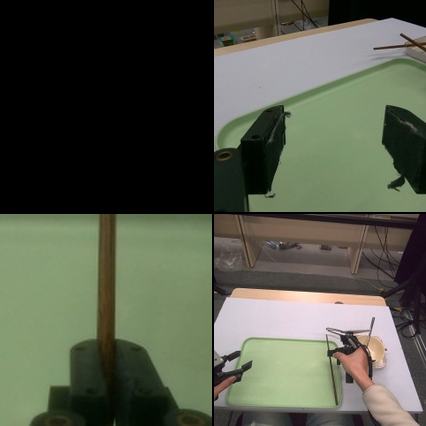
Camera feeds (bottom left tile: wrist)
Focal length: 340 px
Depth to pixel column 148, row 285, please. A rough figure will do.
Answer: Approximately 6 inches.
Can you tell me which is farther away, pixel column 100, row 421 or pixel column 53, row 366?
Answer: Pixel column 53, row 366.
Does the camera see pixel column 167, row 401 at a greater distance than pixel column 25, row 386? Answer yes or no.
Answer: No.
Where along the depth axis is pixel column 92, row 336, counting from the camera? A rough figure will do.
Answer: Approximately 7 inches.
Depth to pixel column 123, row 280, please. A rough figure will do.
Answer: Approximately 7 inches.
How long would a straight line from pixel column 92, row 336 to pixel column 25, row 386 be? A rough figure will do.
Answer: Approximately 2 inches.
